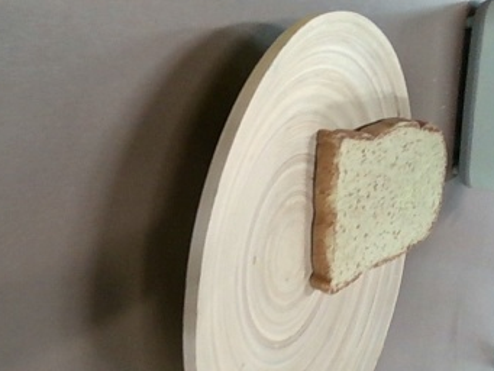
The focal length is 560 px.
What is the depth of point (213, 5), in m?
0.294
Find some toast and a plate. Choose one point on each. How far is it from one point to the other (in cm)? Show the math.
Toast: at (373, 205), depth ≈ 41.1 cm
Plate: at (265, 318), depth ≈ 36.5 cm
Offset across the image ≈ 11.1 cm
Depth offset = 41.1 − 36.5 = 4.6 cm
Straight-line distance = √(offset across the image² + depth offset²) = √(11.1² + 4.6²) = 12.0 cm
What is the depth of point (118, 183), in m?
0.258
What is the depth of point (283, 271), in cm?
37.8
